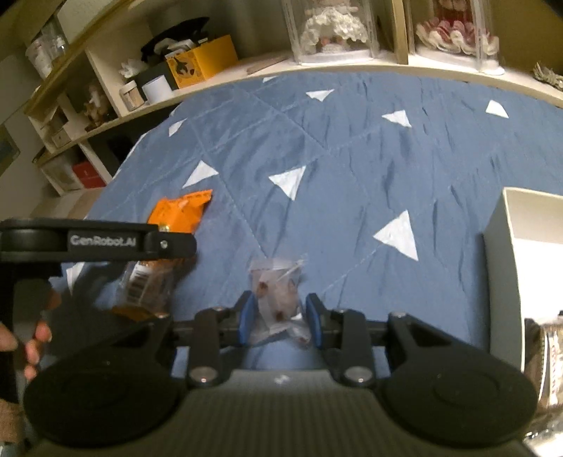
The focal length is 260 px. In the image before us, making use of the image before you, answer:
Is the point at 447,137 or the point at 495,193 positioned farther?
the point at 447,137

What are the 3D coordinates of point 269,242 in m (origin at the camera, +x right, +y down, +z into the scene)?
(-0.010, 0.003, 0.201)

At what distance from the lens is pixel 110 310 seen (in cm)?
19.1

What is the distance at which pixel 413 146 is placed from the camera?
222 mm

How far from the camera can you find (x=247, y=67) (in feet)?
1.64

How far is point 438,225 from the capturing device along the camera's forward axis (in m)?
0.17

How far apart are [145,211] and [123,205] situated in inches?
1.87

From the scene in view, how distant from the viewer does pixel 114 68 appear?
1.617ft

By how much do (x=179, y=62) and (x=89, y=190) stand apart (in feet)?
2.83

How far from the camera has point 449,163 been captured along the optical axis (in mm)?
202

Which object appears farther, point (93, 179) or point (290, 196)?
point (93, 179)

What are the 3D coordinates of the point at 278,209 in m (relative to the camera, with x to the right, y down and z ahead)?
(-0.003, -0.024, 0.215)

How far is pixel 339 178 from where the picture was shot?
21.9 cm

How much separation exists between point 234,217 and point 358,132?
153mm

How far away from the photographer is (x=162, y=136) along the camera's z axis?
35.3 centimetres

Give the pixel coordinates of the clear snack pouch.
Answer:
(279, 299)

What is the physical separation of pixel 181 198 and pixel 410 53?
0.48m

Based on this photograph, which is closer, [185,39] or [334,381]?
[334,381]
